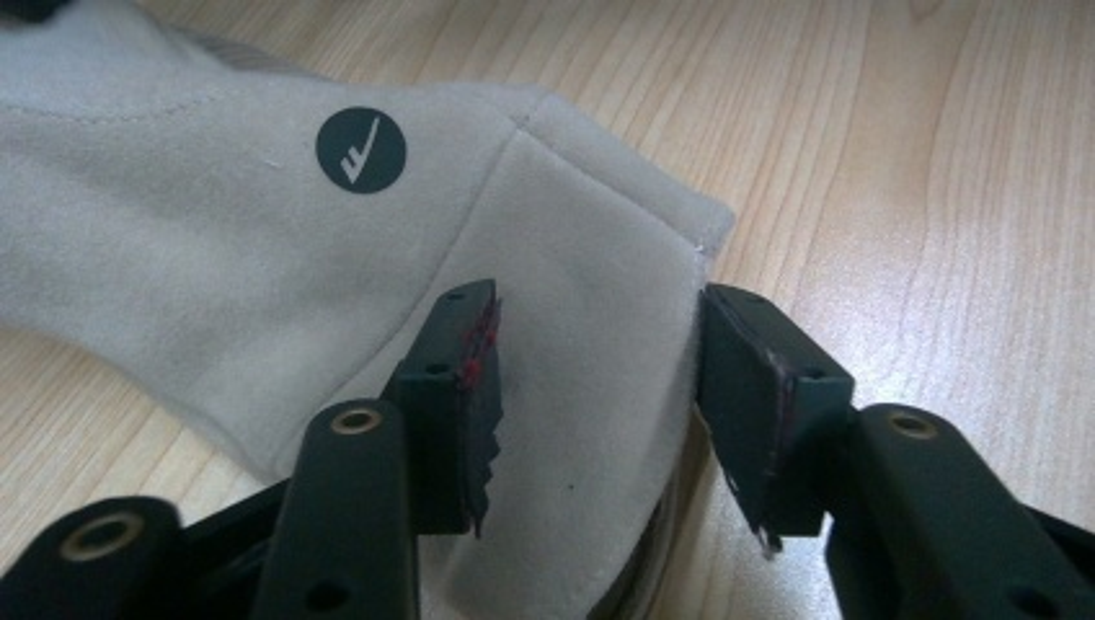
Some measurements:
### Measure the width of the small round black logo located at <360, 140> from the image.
0.7 inches.

